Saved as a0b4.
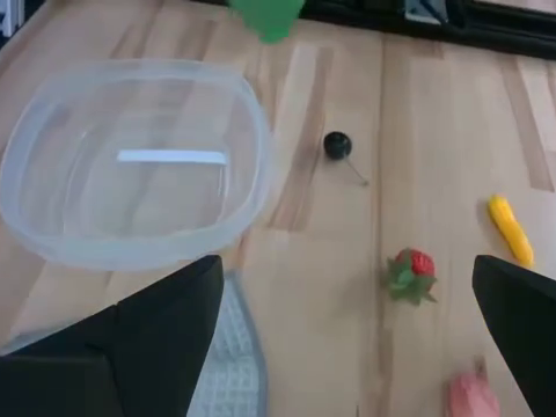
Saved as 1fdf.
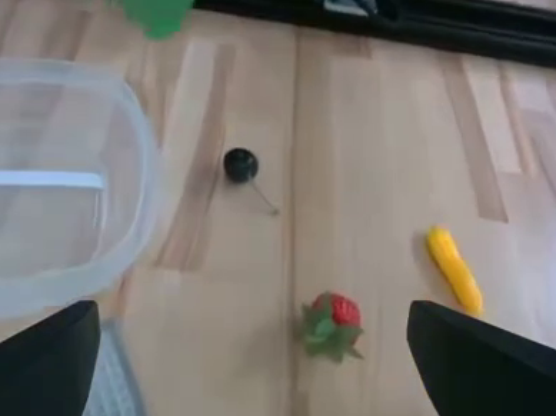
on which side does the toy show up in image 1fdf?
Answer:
right
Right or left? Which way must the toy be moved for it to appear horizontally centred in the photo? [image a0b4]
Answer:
left
